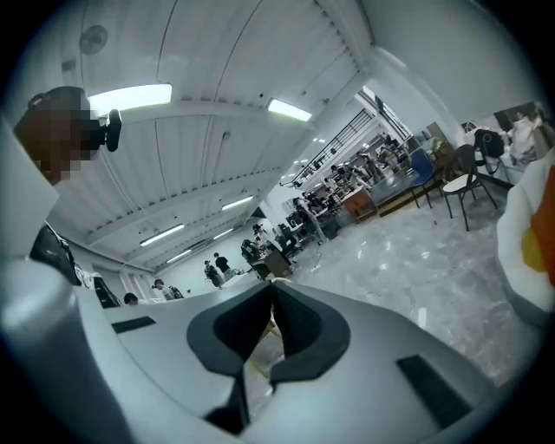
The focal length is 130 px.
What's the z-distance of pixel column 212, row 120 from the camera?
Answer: 158 cm.
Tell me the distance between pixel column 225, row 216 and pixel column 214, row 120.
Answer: 342 cm.
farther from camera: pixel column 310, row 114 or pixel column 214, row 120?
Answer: Pixel column 310, row 114.
